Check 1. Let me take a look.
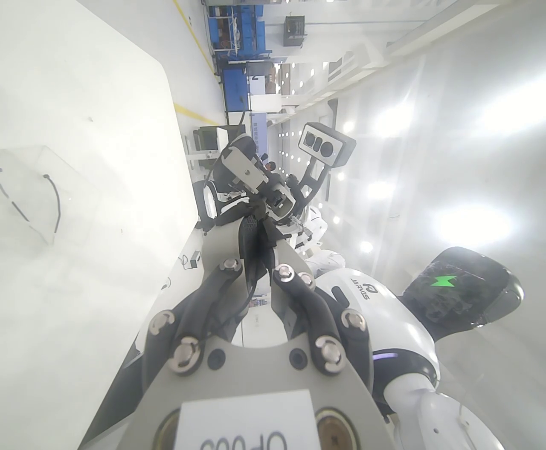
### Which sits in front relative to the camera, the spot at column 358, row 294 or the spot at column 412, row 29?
The spot at column 358, row 294

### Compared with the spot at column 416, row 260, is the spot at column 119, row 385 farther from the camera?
No

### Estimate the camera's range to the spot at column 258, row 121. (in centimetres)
593 cm

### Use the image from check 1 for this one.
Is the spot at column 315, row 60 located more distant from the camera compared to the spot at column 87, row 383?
Yes

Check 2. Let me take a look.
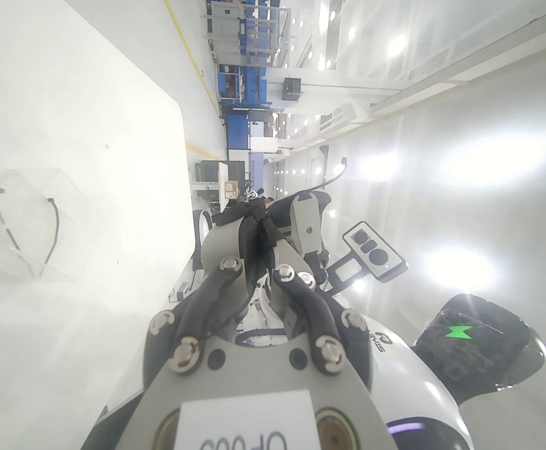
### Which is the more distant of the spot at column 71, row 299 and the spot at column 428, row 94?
The spot at column 428, row 94

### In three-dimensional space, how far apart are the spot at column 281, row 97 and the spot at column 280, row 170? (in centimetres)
225 cm

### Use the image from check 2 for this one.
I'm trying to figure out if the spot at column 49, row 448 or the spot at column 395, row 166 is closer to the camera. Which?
The spot at column 49, row 448

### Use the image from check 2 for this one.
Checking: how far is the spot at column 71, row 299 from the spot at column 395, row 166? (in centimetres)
536 cm

